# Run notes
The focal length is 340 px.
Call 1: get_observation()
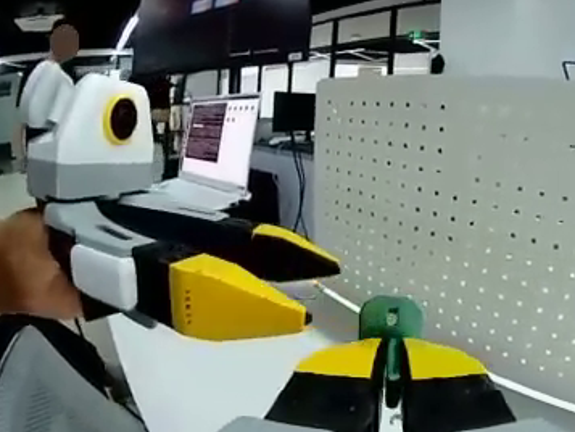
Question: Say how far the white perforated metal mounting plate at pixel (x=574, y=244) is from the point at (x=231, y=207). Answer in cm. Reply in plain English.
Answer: The white perforated metal mounting plate at pixel (x=574, y=244) and the point at (x=231, y=207) are 66.6 cm apart.

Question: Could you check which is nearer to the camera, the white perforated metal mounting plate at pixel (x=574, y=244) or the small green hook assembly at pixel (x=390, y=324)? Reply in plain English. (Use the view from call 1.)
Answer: Of the white perforated metal mounting plate at pixel (x=574, y=244) and the small green hook assembly at pixel (x=390, y=324), the camera is closer to the small green hook assembly.

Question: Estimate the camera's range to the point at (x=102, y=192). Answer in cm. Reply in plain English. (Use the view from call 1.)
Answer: In camera coordinates, the point at (x=102, y=192) has a depth of 16.5 cm.

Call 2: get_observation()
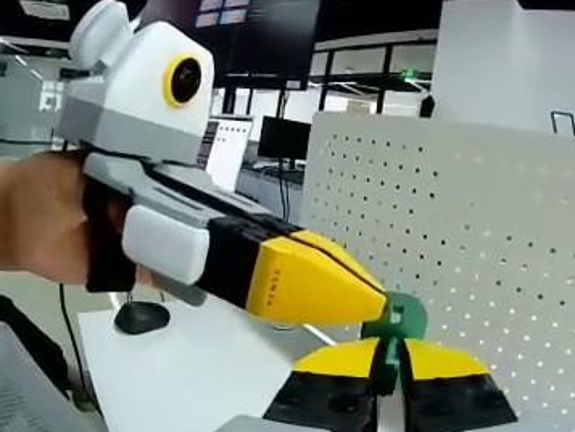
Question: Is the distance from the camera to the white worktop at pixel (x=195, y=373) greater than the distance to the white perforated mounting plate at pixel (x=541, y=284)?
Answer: yep

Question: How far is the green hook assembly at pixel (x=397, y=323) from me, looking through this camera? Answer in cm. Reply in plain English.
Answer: The z-distance from the camera to the green hook assembly at pixel (x=397, y=323) is 12.1 cm.

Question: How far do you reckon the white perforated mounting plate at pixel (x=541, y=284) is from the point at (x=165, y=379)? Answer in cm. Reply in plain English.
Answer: The straight-line distance between the white perforated mounting plate at pixel (x=541, y=284) and the point at (x=165, y=379) is 47.5 cm.

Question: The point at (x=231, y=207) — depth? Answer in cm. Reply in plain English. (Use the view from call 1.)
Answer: The depth of the point at (x=231, y=207) is 77.2 cm.

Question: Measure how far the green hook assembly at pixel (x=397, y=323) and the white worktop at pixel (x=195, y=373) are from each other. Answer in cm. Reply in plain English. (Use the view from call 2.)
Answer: Measured point to point, the green hook assembly at pixel (x=397, y=323) and the white worktop at pixel (x=195, y=373) are 40.8 cm apart.

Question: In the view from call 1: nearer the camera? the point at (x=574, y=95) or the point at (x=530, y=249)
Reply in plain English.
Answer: Of the two, the point at (x=574, y=95) and the point at (x=530, y=249), the one nearest the camera is the point at (x=574, y=95).

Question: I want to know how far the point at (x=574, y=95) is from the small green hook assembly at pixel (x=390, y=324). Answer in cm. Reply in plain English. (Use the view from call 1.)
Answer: The 3D distance between the point at (x=574, y=95) and the small green hook assembly at pixel (x=390, y=324) comes to 27.8 cm.

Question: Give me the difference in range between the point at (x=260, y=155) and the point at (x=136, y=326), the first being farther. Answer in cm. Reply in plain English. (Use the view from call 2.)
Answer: Along the optical axis, the point at (x=260, y=155) is offset behind the point at (x=136, y=326) by 242.8 cm.

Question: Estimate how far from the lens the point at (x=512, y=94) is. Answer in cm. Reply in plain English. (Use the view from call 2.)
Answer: From the lens, the point at (x=512, y=94) is about 212.4 cm away.

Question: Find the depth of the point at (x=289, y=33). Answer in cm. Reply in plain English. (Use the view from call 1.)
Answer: Looking through the camera, the point at (x=289, y=33) is about 61.1 cm away.

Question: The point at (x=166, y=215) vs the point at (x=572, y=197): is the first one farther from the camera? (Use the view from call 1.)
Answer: nope

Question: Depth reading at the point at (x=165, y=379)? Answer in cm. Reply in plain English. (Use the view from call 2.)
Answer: Measured from the camera, the point at (x=165, y=379) is 41.2 cm away.

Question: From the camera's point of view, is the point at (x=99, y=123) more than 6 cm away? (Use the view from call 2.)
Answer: yep

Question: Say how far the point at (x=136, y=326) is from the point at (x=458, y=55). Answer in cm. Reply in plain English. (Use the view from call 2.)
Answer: Going straight from the point at (x=136, y=326) to the point at (x=458, y=55) covers 301.1 cm.

